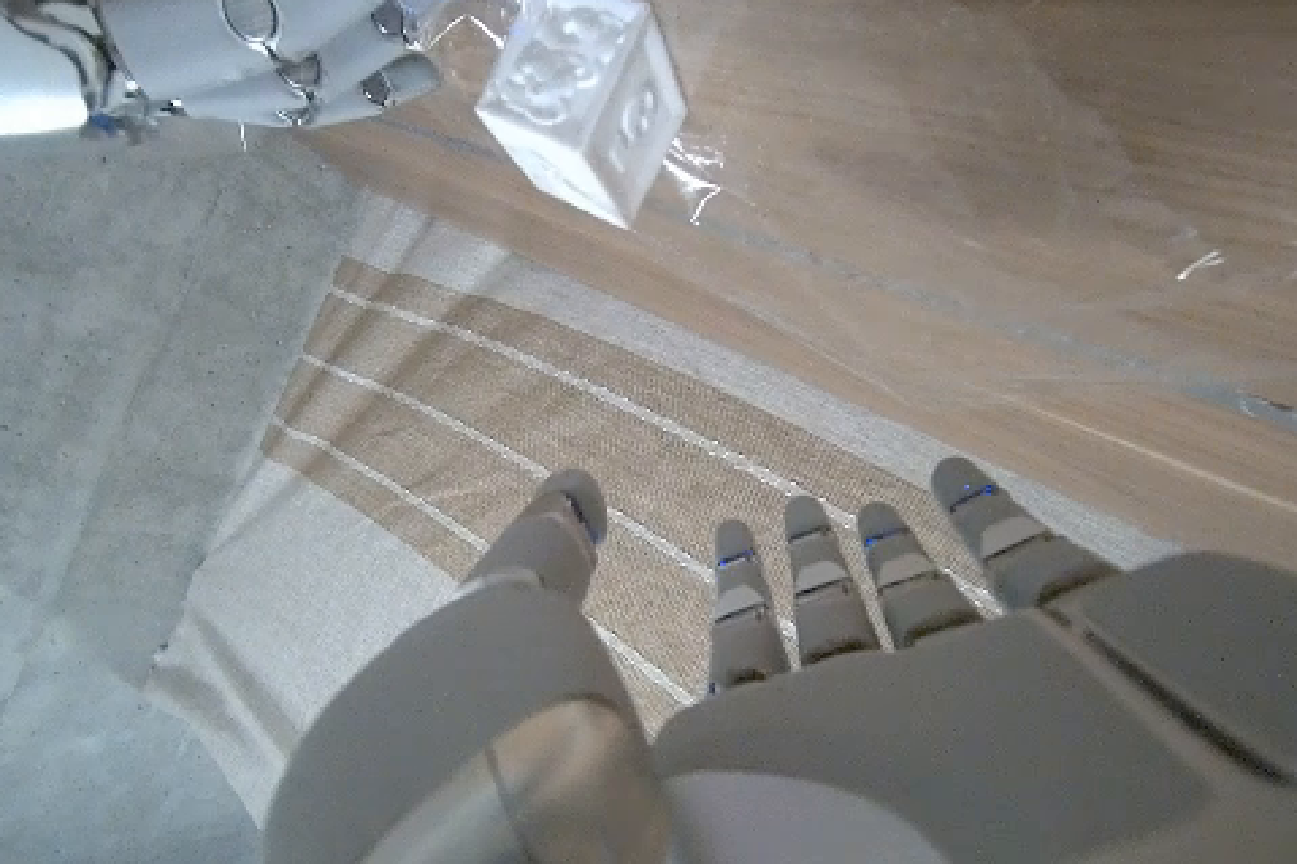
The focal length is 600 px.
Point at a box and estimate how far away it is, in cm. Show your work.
Location: (575, 109)
Opposite edges: (504, 53), (675, 134)
Size in the image = sqrt((675 - 504)^2 + (134 - 53)^2) = 189 px
Actual size ≈ 6.8 cm
Depth = focal length * actual size / size in the image = 600 * 6.8 / 189 = 21.6 cm
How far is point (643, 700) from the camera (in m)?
0.586
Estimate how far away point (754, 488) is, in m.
0.576
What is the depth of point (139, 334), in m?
0.851
